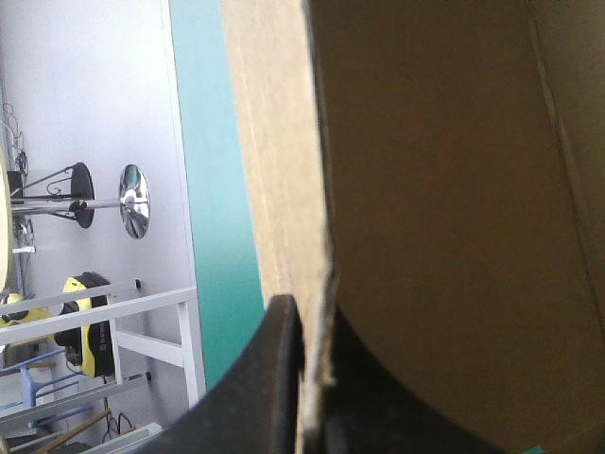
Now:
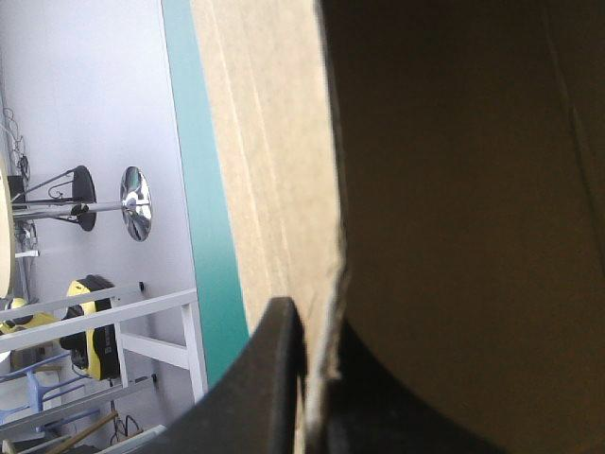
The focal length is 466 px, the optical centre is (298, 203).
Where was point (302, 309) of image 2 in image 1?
moved
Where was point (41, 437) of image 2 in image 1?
[33, 433]
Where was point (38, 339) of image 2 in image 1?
[33, 333]
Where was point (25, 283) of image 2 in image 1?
[20, 279]
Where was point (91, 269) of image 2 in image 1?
[87, 266]
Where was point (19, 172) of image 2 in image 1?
[17, 168]
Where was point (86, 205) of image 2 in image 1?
[84, 202]
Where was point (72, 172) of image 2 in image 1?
[71, 169]
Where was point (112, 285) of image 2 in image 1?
[108, 282]
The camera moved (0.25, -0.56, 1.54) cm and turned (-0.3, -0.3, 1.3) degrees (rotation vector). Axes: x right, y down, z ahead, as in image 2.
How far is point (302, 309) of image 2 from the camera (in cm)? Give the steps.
In image 1: it moved, so can't triangulate
Depth ≈ 10.3 cm
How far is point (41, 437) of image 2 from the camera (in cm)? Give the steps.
In image 1: (33, 433)
Lens distortion: small
Without the rotation = (33, 433) rotated by (0.3, 0.3, -1.3) degrees = (42, 435)
Disparity in y = 435 − 437 = -2 px, too small to triangulate
Depth ≈ 351.7 cm
